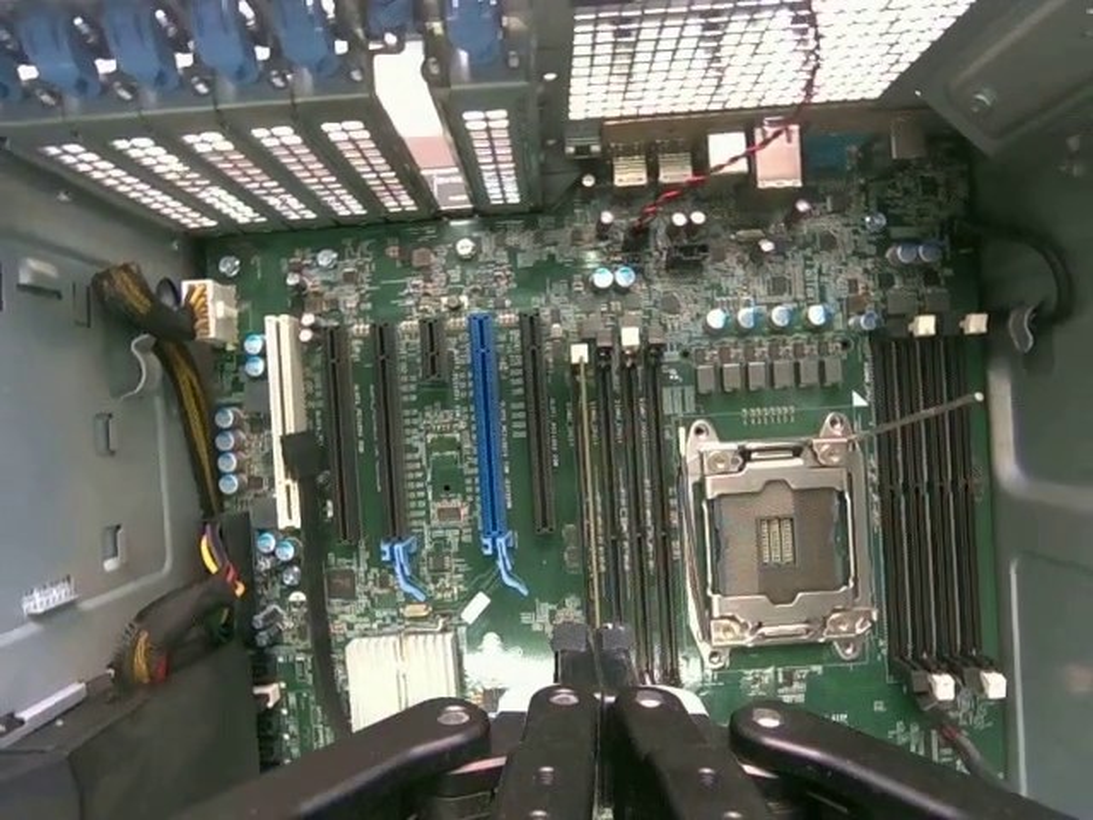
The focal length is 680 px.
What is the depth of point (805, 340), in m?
0.278
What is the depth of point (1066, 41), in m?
0.176
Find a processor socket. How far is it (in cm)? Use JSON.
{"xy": [776, 533], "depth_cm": 27.7}
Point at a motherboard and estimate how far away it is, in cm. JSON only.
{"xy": [590, 417], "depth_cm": 27.8}
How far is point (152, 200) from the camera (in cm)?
23.6
